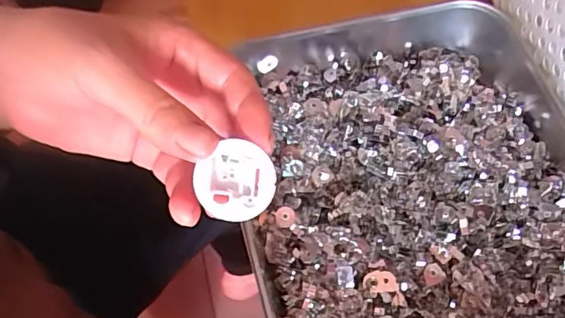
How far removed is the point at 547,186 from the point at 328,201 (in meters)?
0.127

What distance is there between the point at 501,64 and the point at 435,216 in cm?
12.8

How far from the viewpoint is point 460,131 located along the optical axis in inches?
12.31

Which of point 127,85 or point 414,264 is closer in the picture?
point 127,85

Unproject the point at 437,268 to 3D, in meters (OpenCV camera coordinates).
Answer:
(0.089, 0.062, 0.284)

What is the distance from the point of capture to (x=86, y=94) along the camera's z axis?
22.2 cm

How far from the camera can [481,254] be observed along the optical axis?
28.2cm

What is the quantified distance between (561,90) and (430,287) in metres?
0.149

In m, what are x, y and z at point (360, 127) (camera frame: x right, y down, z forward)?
(0.051, -0.019, 0.332)

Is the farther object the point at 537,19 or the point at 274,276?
the point at 537,19

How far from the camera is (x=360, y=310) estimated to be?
271mm

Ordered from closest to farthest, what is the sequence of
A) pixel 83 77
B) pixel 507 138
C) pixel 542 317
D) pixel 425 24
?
1. pixel 83 77
2. pixel 542 317
3. pixel 507 138
4. pixel 425 24

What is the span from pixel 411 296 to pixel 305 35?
0.567 feet

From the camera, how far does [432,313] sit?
10.70 inches

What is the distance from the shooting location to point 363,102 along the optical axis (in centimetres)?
33.7

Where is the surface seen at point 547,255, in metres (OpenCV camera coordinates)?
(0.150, 0.054, 0.276)

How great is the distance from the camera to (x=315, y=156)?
1.059 ft

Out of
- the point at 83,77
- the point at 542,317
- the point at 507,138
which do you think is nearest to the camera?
the point at 83,77

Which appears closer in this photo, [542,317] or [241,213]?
[241,213]

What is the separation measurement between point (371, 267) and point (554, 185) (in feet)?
0.384

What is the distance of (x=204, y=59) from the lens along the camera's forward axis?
24.4 centimetres

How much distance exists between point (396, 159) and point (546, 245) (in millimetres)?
100

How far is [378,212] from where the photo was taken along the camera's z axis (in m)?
0.303
